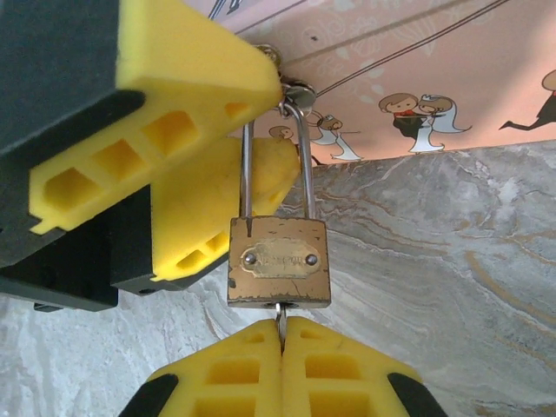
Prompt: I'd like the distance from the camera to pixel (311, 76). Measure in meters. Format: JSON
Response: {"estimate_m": 0.112}

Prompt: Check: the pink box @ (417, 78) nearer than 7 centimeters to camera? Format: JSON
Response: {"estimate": false}

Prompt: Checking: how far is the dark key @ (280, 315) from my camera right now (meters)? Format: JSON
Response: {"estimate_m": 0.089}

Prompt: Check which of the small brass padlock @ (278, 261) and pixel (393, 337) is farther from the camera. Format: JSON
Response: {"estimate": "pixel (393, 337)"}

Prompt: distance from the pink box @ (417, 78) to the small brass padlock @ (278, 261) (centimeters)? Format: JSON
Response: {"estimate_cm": 7.2}

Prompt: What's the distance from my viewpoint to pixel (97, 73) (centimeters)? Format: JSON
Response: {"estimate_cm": 6.0}

